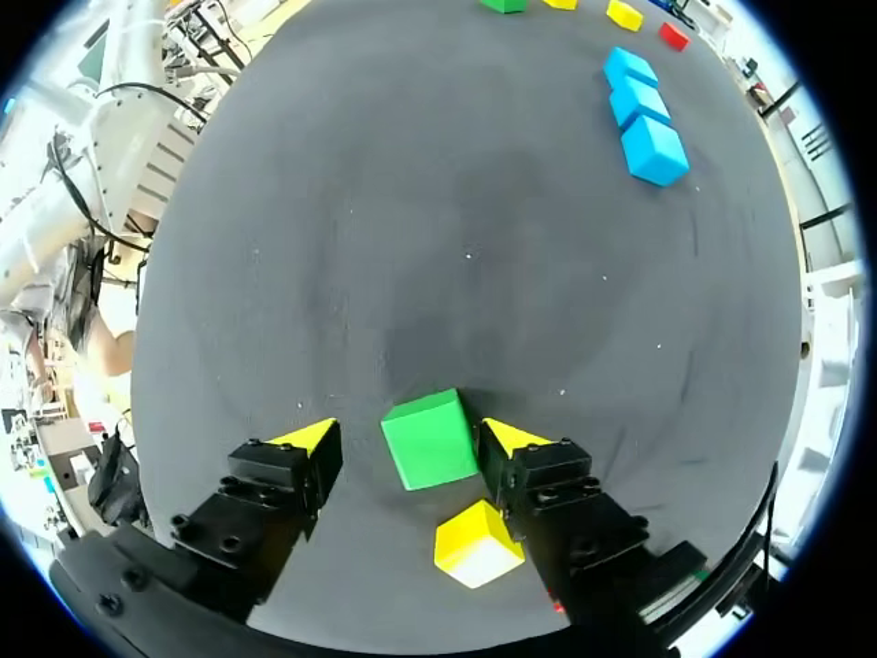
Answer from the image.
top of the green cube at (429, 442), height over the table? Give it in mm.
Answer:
The top of the green cube at (429, 442) is 31 mm above the table.
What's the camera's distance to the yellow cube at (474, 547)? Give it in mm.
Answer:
The yellow cube at (474, 547) sits 92 mm from the camera.
